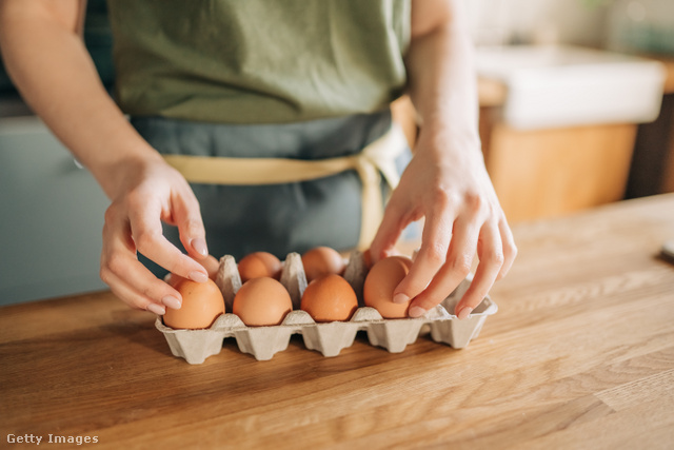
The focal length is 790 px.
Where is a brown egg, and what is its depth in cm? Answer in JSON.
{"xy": [387, 286], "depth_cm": 57.2}
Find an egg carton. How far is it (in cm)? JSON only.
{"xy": [322, 331], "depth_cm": 56.2}
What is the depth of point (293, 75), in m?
0.708
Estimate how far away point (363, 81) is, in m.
0.741
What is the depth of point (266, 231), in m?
0.749
